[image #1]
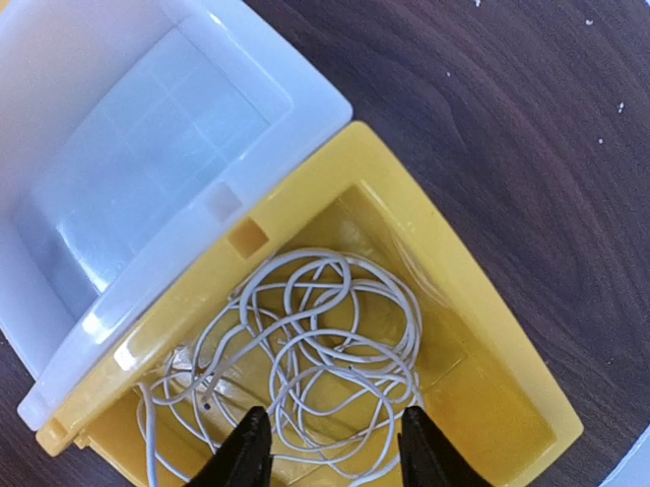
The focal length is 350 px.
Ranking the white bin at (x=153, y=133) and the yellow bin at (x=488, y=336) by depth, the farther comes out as the white bin.
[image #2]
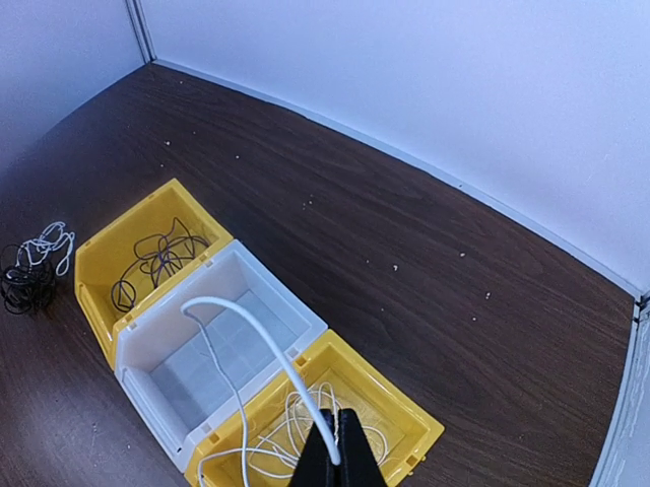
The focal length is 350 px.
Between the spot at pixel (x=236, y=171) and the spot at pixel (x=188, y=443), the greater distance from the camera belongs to the spot at pixel (x=236, y=171).
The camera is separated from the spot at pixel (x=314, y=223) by 42 centimeters.
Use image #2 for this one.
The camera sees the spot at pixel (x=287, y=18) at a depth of 45 centimeters.
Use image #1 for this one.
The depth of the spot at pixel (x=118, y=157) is 14 centimeters.
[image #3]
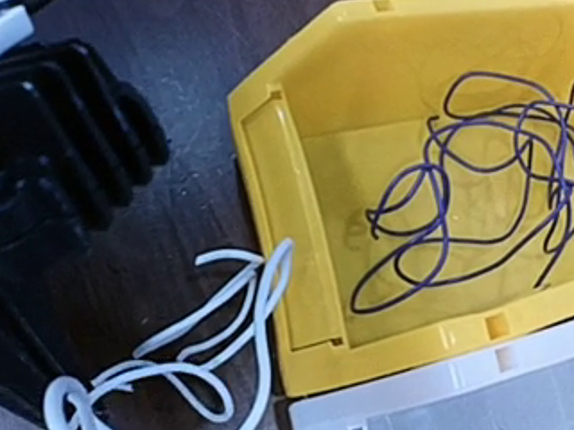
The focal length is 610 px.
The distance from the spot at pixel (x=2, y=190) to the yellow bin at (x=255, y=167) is 15 centimeters.
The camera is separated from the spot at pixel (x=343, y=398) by 18 centimeters.
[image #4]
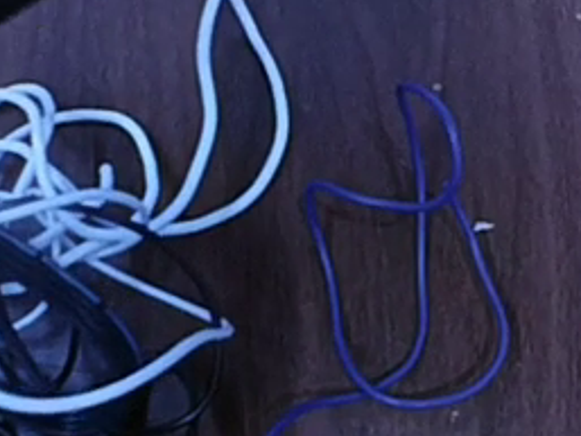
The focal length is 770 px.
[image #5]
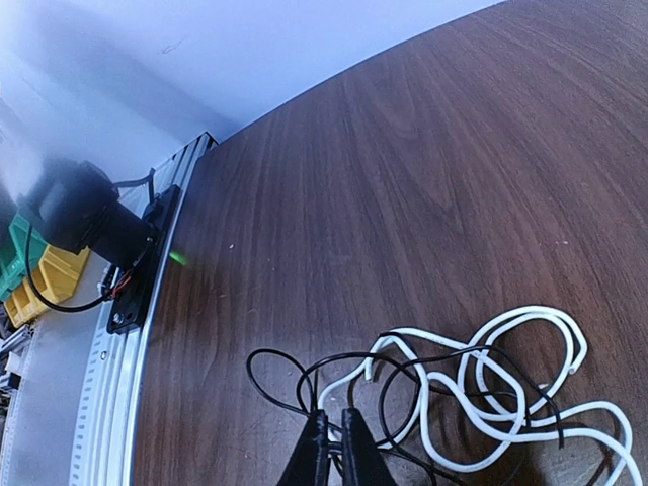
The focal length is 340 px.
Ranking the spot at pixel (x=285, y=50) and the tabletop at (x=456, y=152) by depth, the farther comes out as the spot at pixel (x=285, y=50).
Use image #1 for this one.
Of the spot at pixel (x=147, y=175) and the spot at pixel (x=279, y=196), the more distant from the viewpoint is the spot at pixel (x=147, y=175).
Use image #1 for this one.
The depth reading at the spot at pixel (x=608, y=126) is 15 centimeters.
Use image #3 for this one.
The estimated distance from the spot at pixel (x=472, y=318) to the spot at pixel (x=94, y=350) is 14 centimeters.
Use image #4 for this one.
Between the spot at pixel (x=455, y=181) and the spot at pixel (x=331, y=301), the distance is 4 centimeters.
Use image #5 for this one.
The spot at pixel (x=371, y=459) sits 6 centimeters from the camera.
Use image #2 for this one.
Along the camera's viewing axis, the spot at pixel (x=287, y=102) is 57 centimeters out.
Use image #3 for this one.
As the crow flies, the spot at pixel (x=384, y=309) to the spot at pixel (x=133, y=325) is 10 centimeters.
